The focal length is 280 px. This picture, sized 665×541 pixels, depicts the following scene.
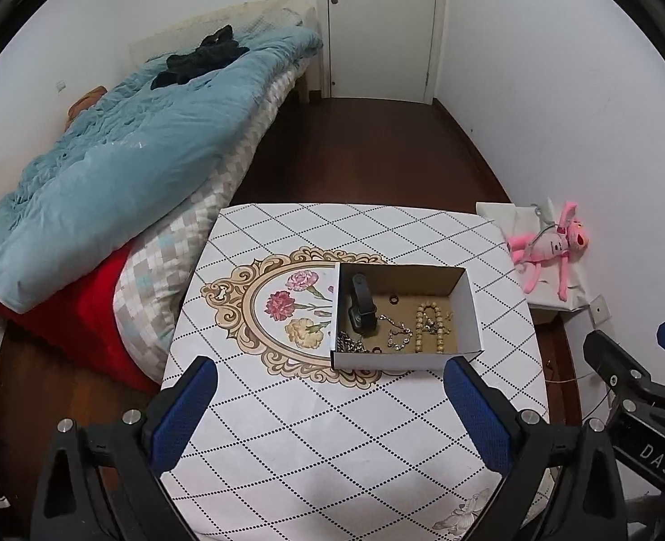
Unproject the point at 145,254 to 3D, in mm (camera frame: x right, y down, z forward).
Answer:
(-332, -31, 411)

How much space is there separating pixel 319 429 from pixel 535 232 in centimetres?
96.0

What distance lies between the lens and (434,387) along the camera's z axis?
0.321m

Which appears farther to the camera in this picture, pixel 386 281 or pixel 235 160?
pixel 235 160

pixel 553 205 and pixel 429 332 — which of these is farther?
pixel 553 205

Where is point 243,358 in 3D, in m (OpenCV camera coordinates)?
(-0.120, 0.118, 0.347)

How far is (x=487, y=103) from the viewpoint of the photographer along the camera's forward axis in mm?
1153

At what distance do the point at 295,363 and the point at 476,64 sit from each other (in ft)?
5.960

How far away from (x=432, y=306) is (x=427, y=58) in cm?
220.2

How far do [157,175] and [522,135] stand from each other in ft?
4.398

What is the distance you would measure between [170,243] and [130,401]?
2.205ft

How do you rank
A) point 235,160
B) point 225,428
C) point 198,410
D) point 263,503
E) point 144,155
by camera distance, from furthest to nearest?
point 235,160 > point 144,155 > point 225,428 > point 263,503 > point 198,410

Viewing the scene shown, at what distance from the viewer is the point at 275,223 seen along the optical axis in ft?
1.609

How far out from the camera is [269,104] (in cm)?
91.1

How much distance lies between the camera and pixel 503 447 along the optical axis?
0.191 ft

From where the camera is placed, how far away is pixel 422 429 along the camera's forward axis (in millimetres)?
289

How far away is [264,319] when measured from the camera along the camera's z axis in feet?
1.251

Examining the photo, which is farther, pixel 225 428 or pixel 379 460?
pixel 225 428

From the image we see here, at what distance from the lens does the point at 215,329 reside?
0.370 metres

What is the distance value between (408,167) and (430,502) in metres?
1.440

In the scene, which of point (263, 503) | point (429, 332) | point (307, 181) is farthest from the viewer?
point (307, 181)

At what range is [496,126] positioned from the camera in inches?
43.91

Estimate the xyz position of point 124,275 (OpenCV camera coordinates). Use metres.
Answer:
(-0.356, 0.006, 0.375)
